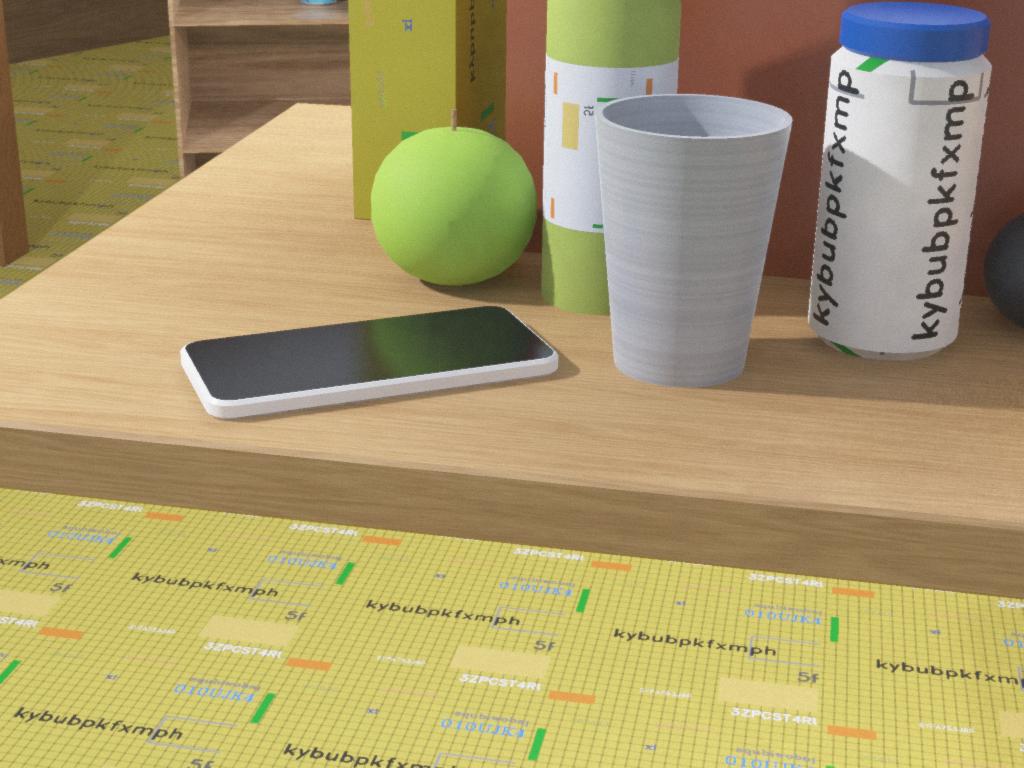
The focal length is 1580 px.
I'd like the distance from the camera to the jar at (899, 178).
65.1 centimeters.

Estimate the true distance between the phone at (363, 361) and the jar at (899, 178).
23.3 centimeters.

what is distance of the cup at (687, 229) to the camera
62.2 centimeters.

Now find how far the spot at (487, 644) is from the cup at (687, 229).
114.5 centimeters.

